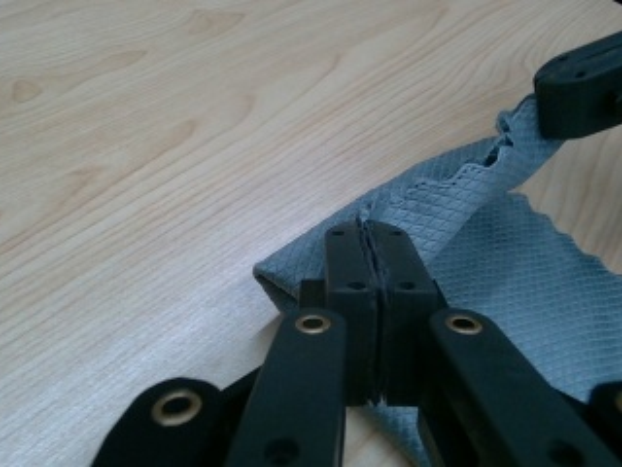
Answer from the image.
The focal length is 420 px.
Of point (82, 166) and point (547, 143), the more distant from the viewpoint is point (82, 166).
The distance between the lens and the cloth at (533, 283) is 0.164 metres.
The scene depth at point (558, 331) is 0.155 metres.
